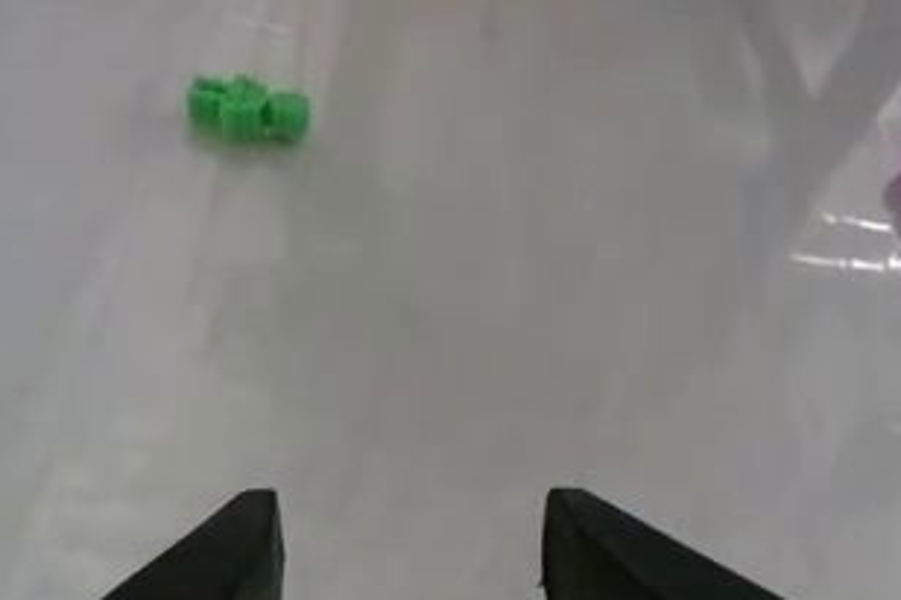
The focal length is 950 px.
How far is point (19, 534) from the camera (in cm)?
17.9
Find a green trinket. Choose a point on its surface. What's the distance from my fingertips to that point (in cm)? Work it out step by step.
Where the fingertips would meet: at (412, 538), depth ≈ 11.0 cm
Green trinket: at (247, 112), depth ≈ 26.0 cm
Ahead = object depth - fingertip depth = 26.0 - 11.0 = 15.0 cm
Right of the fingertips ≈ -3.1 cm
Down from the fingertips ≈ -9.0 cm
Straight-line distance = sqrt(ahead^2 + right^2 + down^2) = sqrt(15.0^2 + (-3.1)^2 + (-9.0)^2) = 17.8 cm
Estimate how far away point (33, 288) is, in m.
0.219
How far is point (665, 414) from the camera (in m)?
0.225
